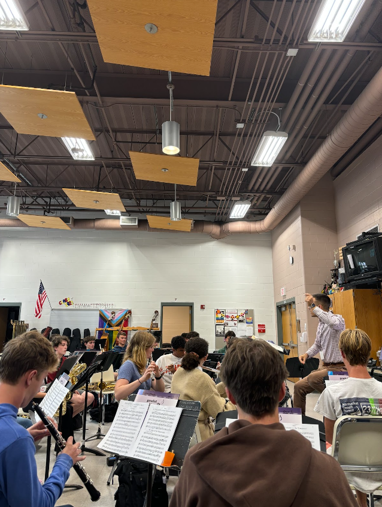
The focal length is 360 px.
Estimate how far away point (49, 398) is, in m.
2.48
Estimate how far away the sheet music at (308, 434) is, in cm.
177.1
